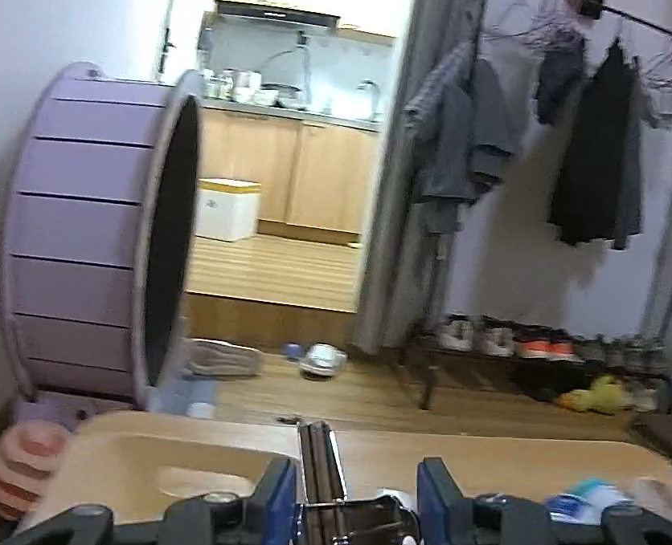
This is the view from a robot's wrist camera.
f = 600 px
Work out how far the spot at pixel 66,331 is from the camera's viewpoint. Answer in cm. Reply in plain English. In camera coordinates, the spot at pixel 66,331 has a depth of 104.5 cm.
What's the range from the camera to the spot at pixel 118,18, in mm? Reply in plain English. The camera sees the spot at pixel 118,18 at a depth of 1753 mm.
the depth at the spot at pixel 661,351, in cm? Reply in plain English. Relative to the camera, the spot at pixel 661,351 sits at a depth of 206.3 cm.
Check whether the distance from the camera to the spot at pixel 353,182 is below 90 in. Nope.
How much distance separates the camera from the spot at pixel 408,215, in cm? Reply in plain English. The spot at pixel 408,215 sits 206.4 cm from the camera.
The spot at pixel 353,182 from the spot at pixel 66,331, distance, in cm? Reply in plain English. In the real scene, the spot at pixel 353,182 and the spot at pixel 66,331 are separated by 274.0 cm, point to point.
